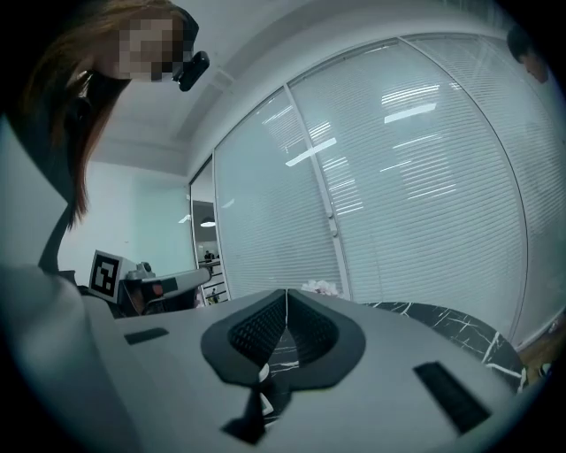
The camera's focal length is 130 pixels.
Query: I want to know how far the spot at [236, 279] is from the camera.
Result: It's about 1116 mm away.
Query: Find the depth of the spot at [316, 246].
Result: Roughly 724 mm.
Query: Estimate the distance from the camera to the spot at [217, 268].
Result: The spot at [217, 268] sits about 2294 mm away.
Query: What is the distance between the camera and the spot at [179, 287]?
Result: Approximately 141 mm.
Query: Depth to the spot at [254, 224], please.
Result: Maybe 985 mm.
